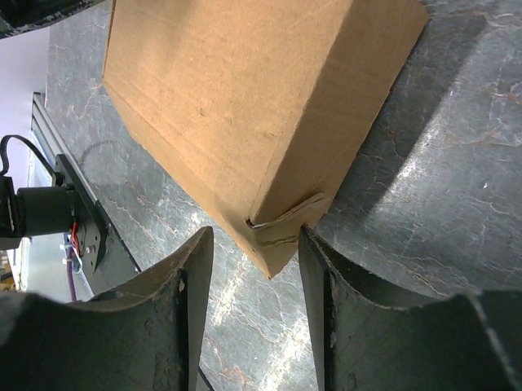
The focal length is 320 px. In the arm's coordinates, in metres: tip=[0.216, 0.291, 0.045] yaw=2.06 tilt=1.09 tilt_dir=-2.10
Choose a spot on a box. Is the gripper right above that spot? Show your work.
Box: pixel (254, 98)
Going straight down, the gripper lands at: (254, 234)
Offset right in the image ≈ 0.022 m
Offset up in the image ≈ 0.055 m
Image right, in the arm's axes = (cos(yaw), sin(yaw)) = (cos(2.06), sin(2.06)) = (-0.470, 0.883)
Image up, in the arm's axes = (-sin(yaw), cos(yaw)) = (-0.883, -0.470)
Move = offset right × image right + offset up × image up = 0.022 × (-0.470, 0.883) + 0.055 × (-0.883, -0.470) = (-0.059, -0.006) m
Goal = tip + move = (0.216, 0.291) + (-0.059, -0.006) = (0.157, 0.285) m
Length of the move = √((-0.059)² + (-0.006)²) = 0.059 m
Lined up (within 0.02 m)? 0.059 ≥ 0.02, so no
